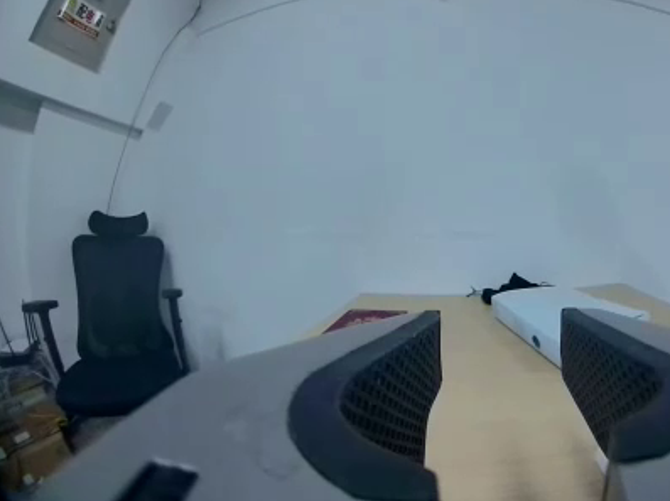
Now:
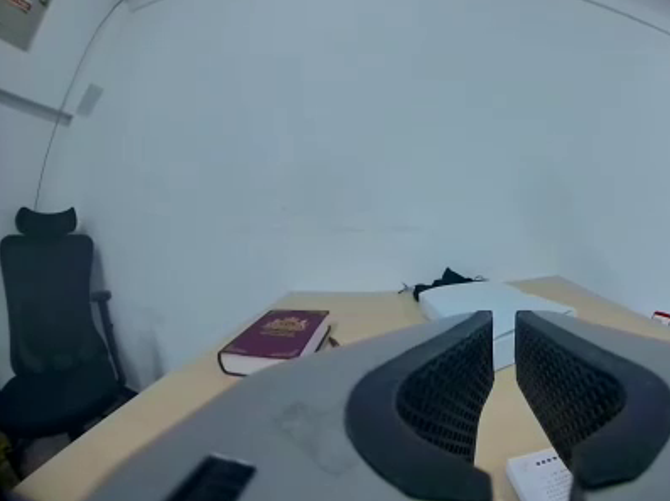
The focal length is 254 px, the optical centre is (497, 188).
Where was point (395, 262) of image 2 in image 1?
[464, 267]
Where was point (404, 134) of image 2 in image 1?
[471, 145]
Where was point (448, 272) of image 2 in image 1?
[514, 277]
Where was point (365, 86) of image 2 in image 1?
[432, 101]
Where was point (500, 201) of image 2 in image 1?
[564, 208]
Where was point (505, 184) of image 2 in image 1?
[569, 192]
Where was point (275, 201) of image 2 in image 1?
[350, 209]
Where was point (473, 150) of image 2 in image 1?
[537, 159]
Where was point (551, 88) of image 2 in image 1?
[609, 95]
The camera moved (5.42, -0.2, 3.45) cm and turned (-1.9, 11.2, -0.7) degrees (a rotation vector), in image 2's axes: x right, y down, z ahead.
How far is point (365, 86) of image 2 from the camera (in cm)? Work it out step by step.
Match in image 1: (432, 101)
Lens distortion: too large to triangulate
Depth ≈ 81.5 cm
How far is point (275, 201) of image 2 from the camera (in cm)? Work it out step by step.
Match in image 1: (350, 209)
Lens distortion: too large to triangulate
Depth ≈ 70.2 cm
